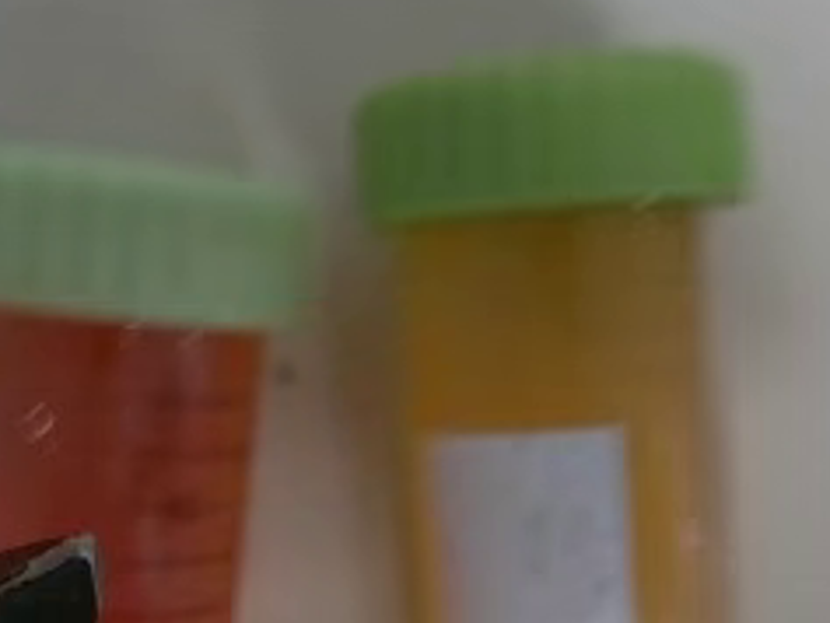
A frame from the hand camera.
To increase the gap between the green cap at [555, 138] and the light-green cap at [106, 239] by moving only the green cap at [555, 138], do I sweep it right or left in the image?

right

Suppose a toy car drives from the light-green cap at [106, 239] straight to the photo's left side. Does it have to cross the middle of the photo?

no

